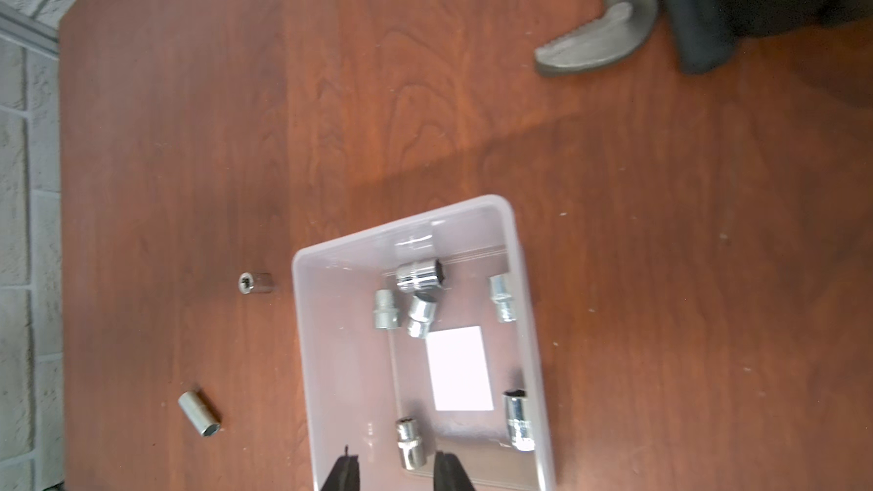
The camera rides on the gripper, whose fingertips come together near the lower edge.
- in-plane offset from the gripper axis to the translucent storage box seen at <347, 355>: Left 0.031 m, down 0.030 m.
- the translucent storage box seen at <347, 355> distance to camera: 0.190 m.
